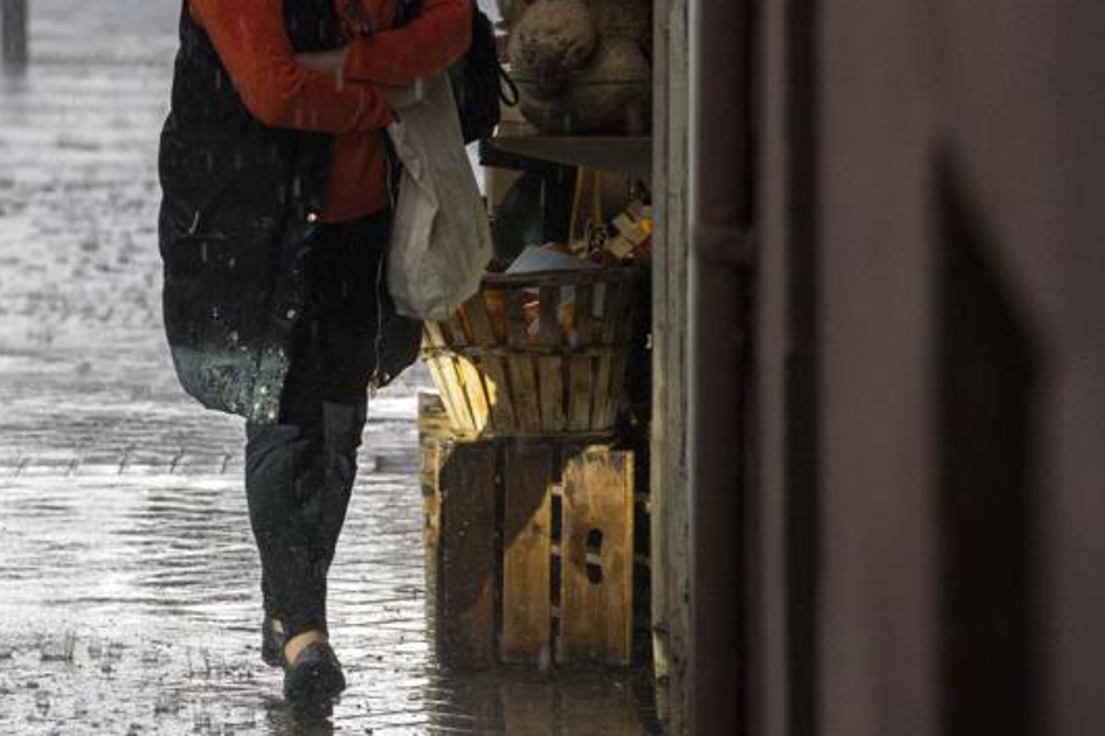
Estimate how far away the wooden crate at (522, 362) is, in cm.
1159.4
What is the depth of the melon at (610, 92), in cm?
1170.3
